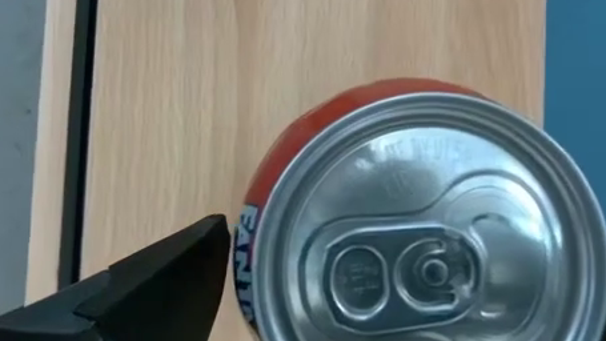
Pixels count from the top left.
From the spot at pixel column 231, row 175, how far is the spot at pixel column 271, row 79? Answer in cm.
about 4.7 centimetres
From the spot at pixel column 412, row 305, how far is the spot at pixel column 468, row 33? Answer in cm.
about 15.5 centimetres
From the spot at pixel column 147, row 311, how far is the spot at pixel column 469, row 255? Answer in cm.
about 5.3 centimetres
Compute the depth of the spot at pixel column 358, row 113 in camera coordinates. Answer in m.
about 0.070 metres
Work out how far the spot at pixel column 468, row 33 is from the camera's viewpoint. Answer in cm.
about 18.7 centimetres
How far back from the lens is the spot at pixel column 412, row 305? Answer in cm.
about 6.9 centimetres
